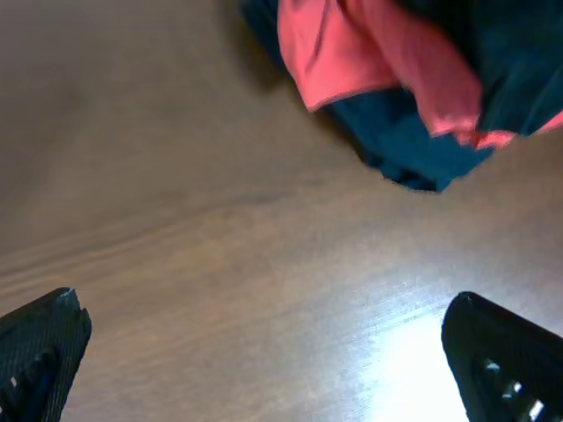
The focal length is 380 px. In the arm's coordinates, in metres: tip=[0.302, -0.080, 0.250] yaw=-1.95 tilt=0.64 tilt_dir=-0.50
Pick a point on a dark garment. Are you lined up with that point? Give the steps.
Dark garment: pixel (416, 160)
Going straight down, the gripper lands at: (239, 307)
Gap right in the image ~ 0.146 m
Gap up in the image ~ 0.125 m
Image right, in the arm's axes = (cos(yaw), sin(yaw)) = (cos(-1.95), sin(-1.95)) = (-0.370, -0.929)
Image up, in the arm's axes = (-sin(yaw), cos(yaw)) = (0.929, -0.370)
Move = gap right * image right + gap up * image up = 0.146 * (-0.370, -0.929) + 0.125 * (0.929, -0.370) = (0.062, -0.182) m
Goal = tip + move = (0.302, -0.080) + (0.062, -0.182) = (0.364, -0.262) m
Distance to move = sqrt(0.062**2 + (-0.182)**2) = 0.192 m
Lined up (within 0.02 m)? 0.192 >= 0.02, so no
